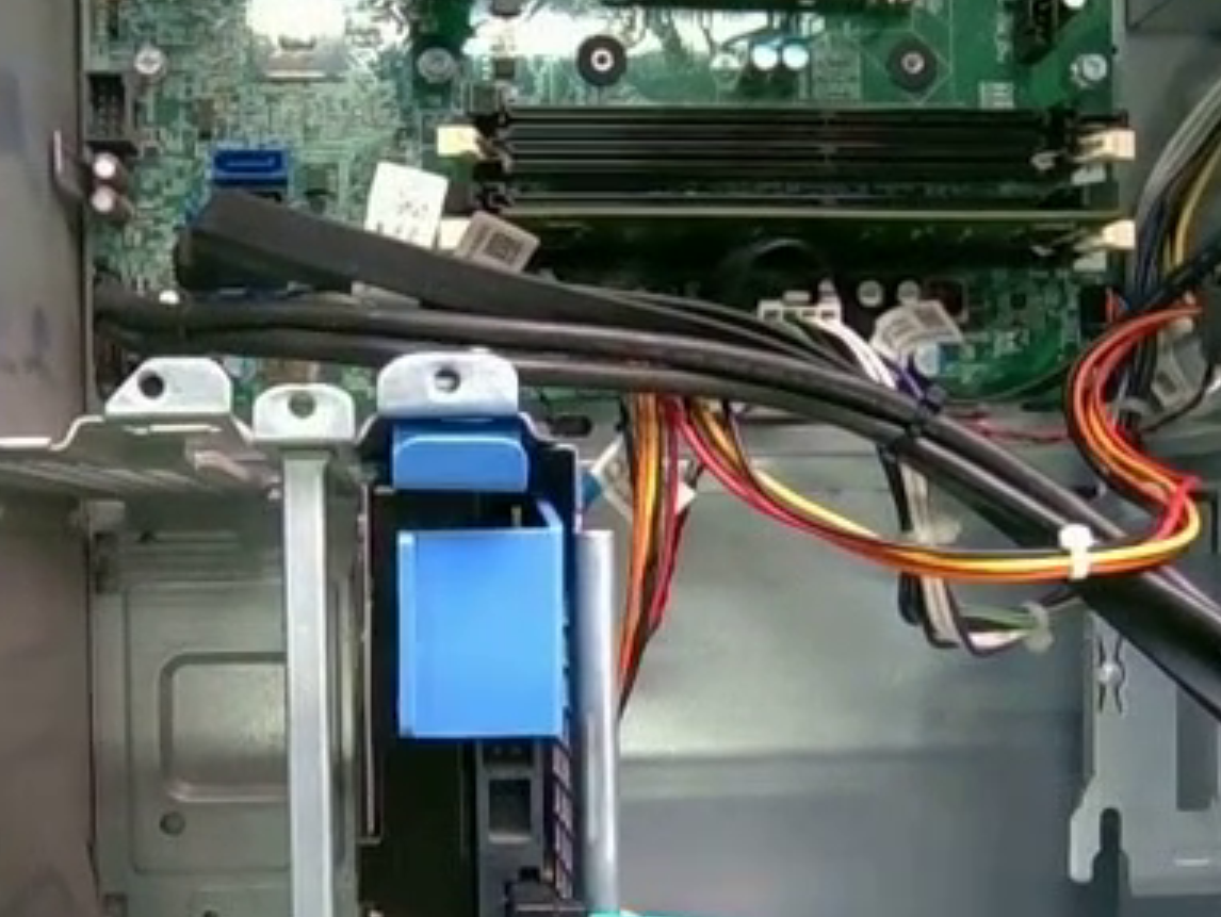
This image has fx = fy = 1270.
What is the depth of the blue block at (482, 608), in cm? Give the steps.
Physical span ≈ 2.5 cm
Edges: (482, 531), (482, 736)
Apparent span = 736 − 531 = 205 px
Distance from the camera = focal length × physical span / apparent span = 1270 × 2.5 / 205 = 15.5 cm
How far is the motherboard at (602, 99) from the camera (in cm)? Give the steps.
Physical span ≈ 24.1 cm
Edges: (87, 99), (1110, 99)
Apparent span = 1110 − 87 = 1023 px
Distance from the camera = focal length × physical span / apparent span = 1270 × 24.1 / 1023 = 29.9 cm
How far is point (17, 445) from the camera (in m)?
0.153
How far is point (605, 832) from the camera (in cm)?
16.8
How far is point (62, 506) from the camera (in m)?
0.281
